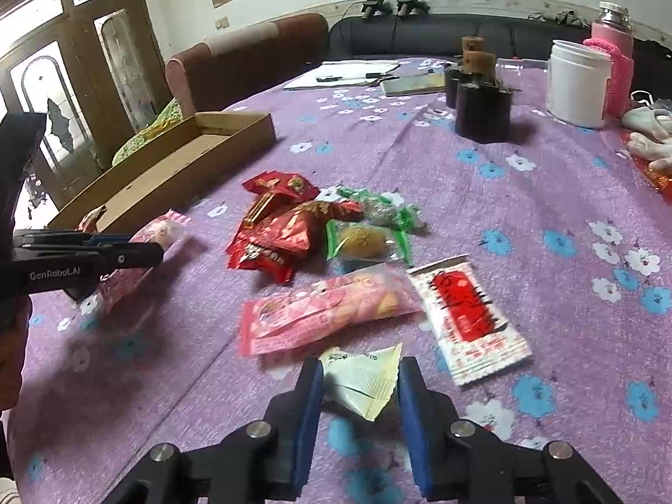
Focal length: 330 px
Prompt: I need the length of the pink packet at 287,320.
Response: 0.094 m

Prompt: how wide would u say the pink packet at 287,320 is
Response: 0.029 m

Prompt: which one is more distant the white-and-red packet at 478,341 or the purple flowered cloth at 590,210
Response: The purple flowered cloth

Prompt: Which one is farther, camera-wise: the white jar at 578,71 or the pink packet at 287,320?
Response: The white jar

